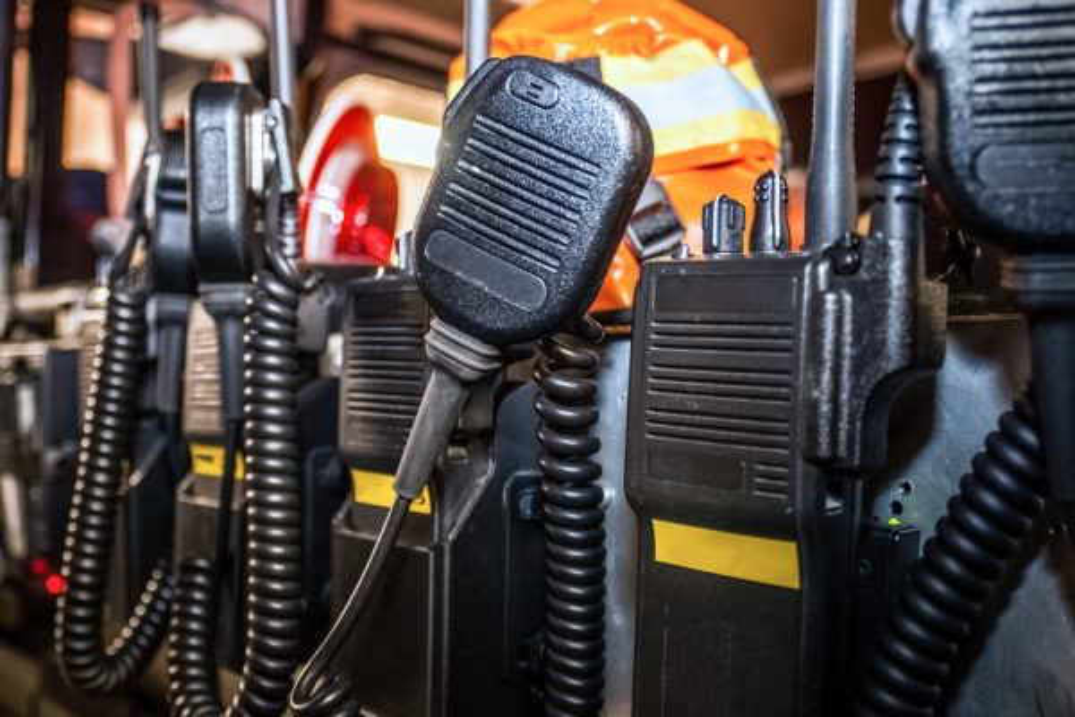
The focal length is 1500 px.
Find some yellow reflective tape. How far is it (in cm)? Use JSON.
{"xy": [728, 554], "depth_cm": 48.9}
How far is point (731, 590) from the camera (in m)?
0.49
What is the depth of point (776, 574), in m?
0.48
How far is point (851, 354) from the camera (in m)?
0.46
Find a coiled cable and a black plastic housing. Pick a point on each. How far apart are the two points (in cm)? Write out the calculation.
Coiled cable: at (104, 506), depth ~ 76.0 cm
Black plastic housing: at (529, 199), depth ~ 48.9 cm
Difference in the image plane ~ 25.1 cm
Depth difference = 76.0 - 48.9 = 27.1 cm
Distance = sqrt(difference in the image plane**2 + depth difference**2) = sqrt(25.1**2 + 27.1**2) = 36.9 cm
